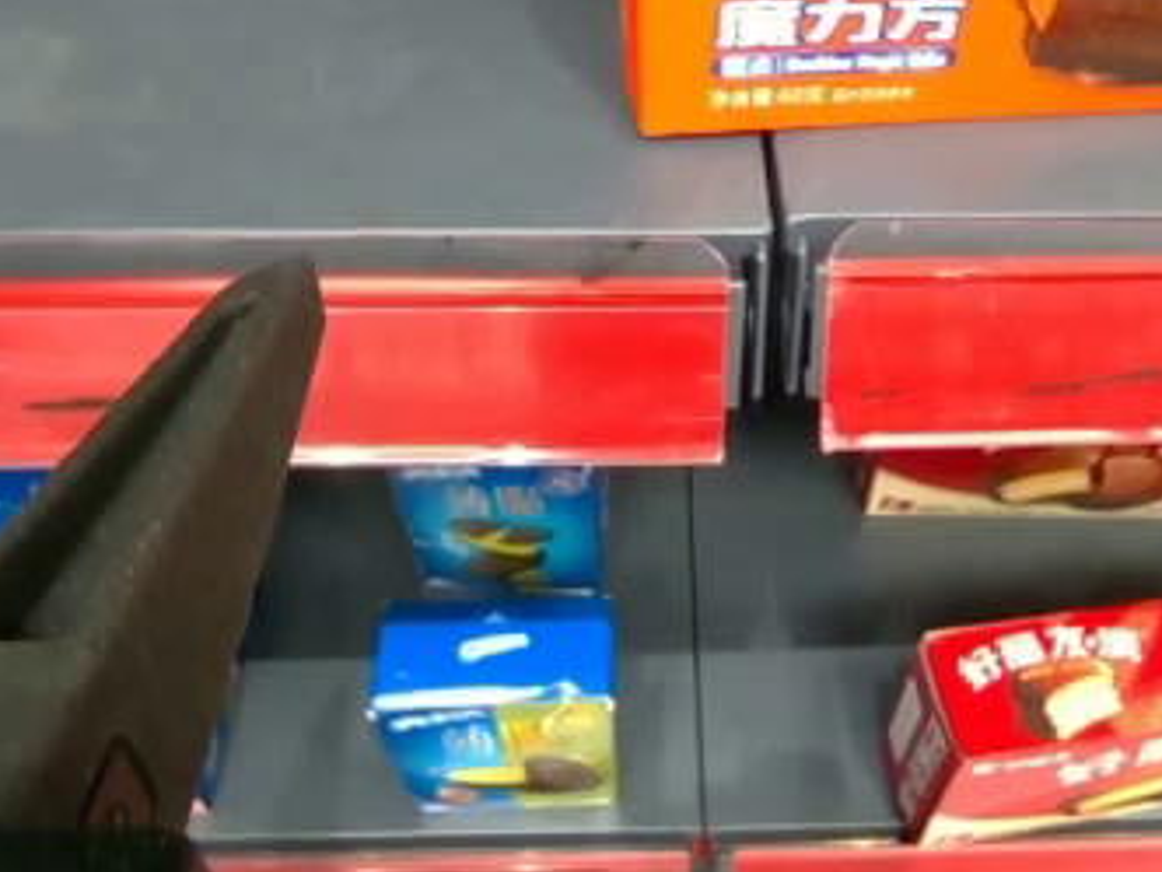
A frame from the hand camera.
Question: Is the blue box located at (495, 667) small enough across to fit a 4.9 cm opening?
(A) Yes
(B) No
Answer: (B) No

